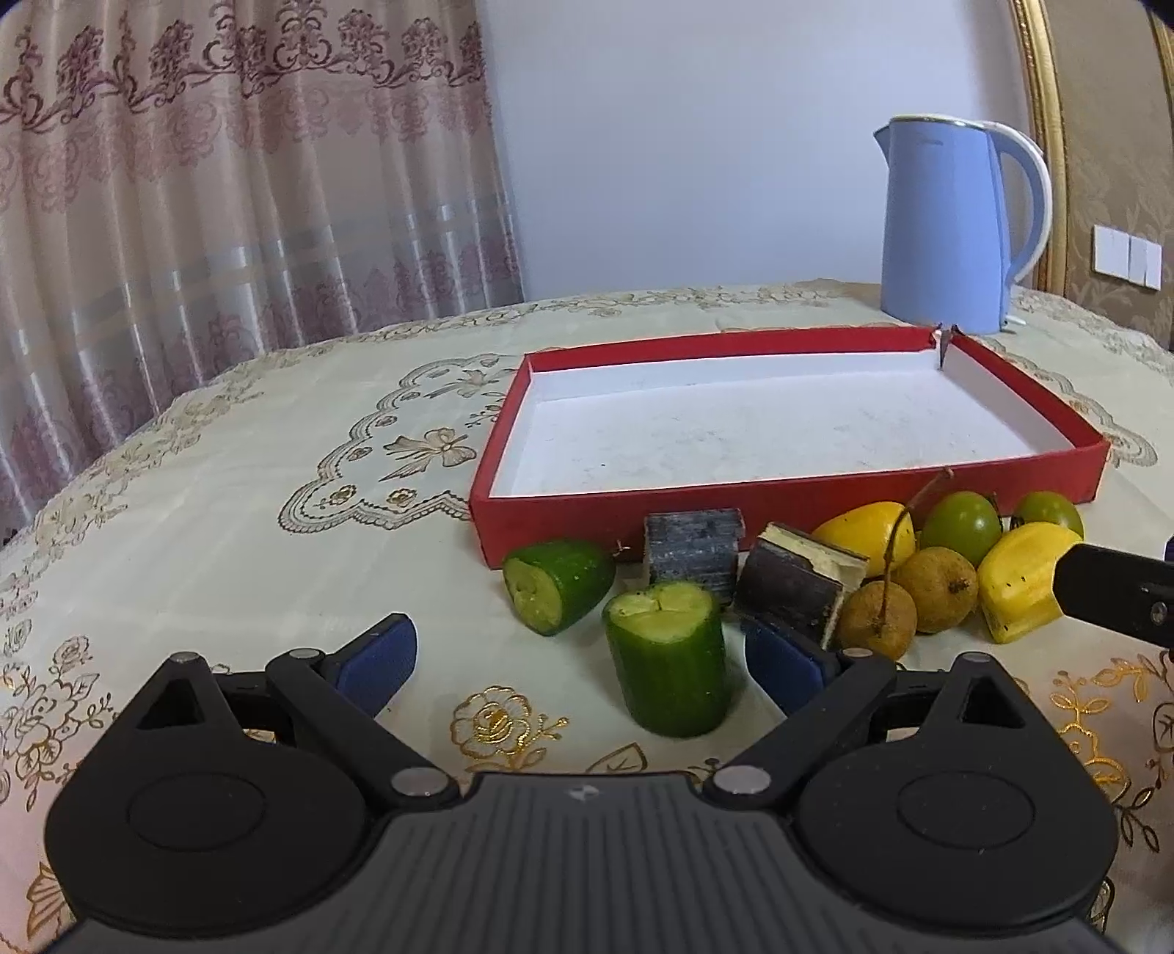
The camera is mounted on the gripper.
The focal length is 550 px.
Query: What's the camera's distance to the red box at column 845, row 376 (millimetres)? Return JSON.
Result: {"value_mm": 353}
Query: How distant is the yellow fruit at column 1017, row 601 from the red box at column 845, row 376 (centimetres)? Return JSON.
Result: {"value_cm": 25}
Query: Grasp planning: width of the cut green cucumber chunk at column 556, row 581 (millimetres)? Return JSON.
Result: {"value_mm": 38}
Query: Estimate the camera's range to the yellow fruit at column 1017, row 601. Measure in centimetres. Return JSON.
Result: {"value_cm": 13}
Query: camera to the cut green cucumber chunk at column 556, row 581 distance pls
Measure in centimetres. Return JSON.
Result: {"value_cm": 17}
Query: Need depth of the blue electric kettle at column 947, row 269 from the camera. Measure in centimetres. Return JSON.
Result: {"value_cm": 43}
